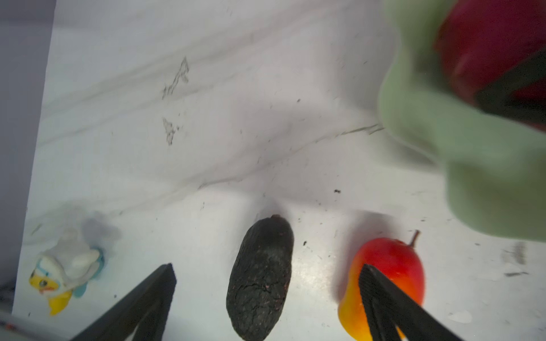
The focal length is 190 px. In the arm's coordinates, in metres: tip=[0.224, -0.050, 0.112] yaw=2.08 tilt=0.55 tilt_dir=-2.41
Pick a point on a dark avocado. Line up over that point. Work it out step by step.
Dark avocado: pixel (262, 266)
Going straight down, the gripper lands at: (277, 241)
Error right in the picture ≈ -0.010 m
Error up in the picture ≈ -0.016 m
Picture right, in the arm's axes = (cos(yaw), sin(yaw)) = (cos(2.08), sin(2.08)) = (-0.487, 0.873)
Picture up, in the arm's axes = (-sin(yaw), cos(yaw)) = (-0.873, -0.487)
Move = error right · picture right + error up · picture up = -0.010 · (-0.487, 0.873) + (-0.016) · (-0.873, -0.487) = (0.019, -0.001) m
Goal = tip + move = (0.224, -0.050) + (0.019, -0.001) = (0.243, -0.051) m
Distance to move = √(0.019² + (-0.001)²) = 0.019 m
Already lined up (within 0.02 m)? 0.019 < 0.02, so yes
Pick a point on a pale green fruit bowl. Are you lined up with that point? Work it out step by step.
Pale green fruit bowl: pixel (488, 152)
Going straight down, the gripper lands at: (277, 241)
Error right in the picture ≈ 0.177 m
Error up in the picture ≈ 0.066 m
Picture right, in the arm's axes = (cos(yaw), sin(yaw)) = (cos(2.08), sin(2.08)) = (-0.487, 0.873)
Picture up, in the arm's axes = (-sin(yaw), cos(yaw)) = (-0.873, -0.487)
Move = error right · picture right + error up · picture up = 0.177 · (-0.487, 0.873) + 0.066 · (-0.873, -0.487) = (-0.144, 0.122) m
Goal = tip + move = (0.224, -0.050) + (-0.144, 0.122) = (0.080, 0.072) m
Distance to move = √((-0.144)² + 0.122²) = 0.189 m
Lined up (within 0.02 m)? 0.189 ≥ 0.02, so no
